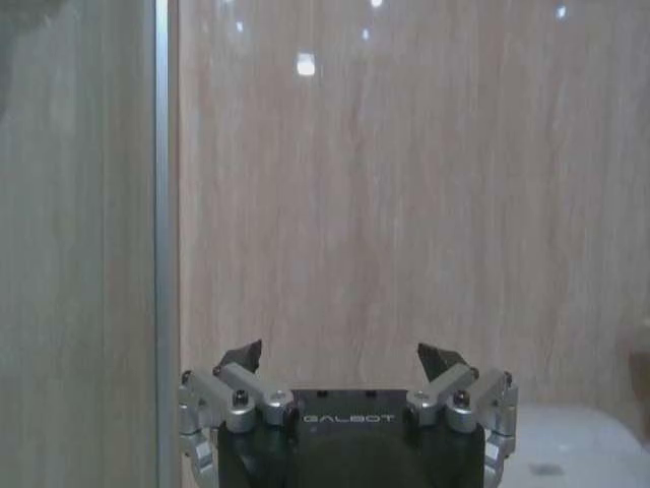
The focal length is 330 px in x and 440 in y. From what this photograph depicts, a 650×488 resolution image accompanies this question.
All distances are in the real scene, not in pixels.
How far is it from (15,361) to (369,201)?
2.337ft

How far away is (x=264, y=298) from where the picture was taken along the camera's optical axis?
666 mm

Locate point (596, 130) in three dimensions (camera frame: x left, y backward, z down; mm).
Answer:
(-554, -678, -187)

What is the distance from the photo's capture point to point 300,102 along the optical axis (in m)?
0.67

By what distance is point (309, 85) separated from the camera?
67.2 centimetres

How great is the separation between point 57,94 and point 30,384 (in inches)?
16.34

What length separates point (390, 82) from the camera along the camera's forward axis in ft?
2.21

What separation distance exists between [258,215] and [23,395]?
507mm

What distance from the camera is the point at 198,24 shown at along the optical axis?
665mm

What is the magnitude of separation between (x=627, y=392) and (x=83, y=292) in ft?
3.56

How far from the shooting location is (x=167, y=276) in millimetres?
628

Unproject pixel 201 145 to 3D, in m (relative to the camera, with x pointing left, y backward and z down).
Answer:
(0.253, -0.671, -0.160)

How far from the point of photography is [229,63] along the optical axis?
673mm

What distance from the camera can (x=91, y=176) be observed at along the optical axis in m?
0.63

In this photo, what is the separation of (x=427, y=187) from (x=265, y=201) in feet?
1.07

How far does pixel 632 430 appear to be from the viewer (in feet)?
2.21

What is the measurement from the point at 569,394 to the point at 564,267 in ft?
0.63

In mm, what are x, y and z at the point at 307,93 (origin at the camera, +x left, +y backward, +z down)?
(40, -672, -240)
